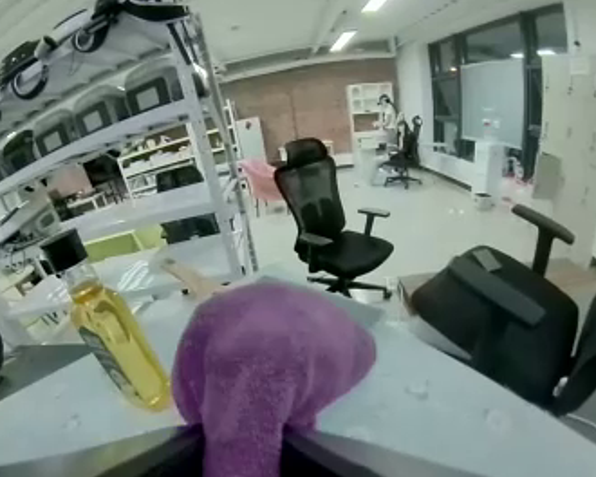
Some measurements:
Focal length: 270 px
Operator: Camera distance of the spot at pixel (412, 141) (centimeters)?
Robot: 442.9
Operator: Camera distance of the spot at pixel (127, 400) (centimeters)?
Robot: 24.2
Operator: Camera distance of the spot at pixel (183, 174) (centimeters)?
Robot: 174.1
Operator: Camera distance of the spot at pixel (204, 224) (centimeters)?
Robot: 199.9
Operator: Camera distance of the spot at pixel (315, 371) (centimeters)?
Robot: 9.7
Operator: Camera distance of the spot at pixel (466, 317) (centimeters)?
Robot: 70.0
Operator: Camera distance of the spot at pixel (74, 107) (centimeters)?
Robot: 109.4
